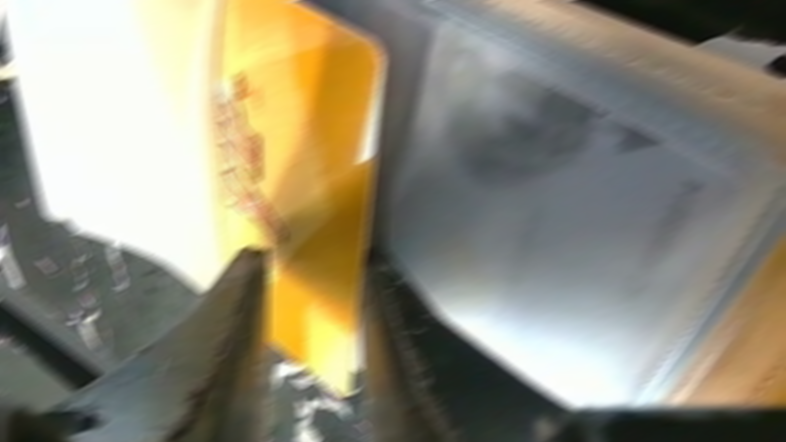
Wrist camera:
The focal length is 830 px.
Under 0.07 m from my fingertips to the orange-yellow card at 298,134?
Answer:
Yes.
